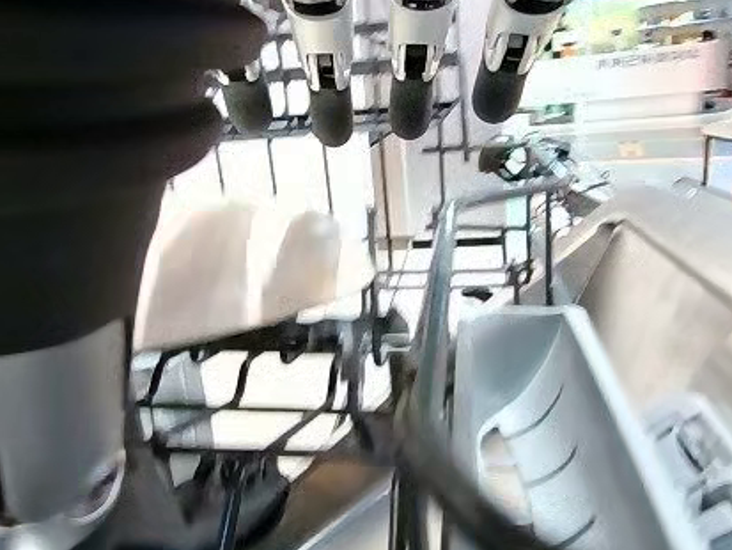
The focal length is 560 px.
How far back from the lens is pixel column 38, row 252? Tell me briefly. In this image, the depth of pixel column 38, row 252 is roughly 6.1 cm.
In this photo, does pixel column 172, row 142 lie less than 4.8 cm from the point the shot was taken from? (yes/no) no
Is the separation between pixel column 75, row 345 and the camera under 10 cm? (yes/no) yes
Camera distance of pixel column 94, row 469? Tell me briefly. The camera is separated from pixel column 94, row 469 by 8.8 cm.
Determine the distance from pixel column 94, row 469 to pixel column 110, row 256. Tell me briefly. Taking depth into account, pixel column 94, row 469 and pixel column 110, row 256 are 4.1 cm apart.
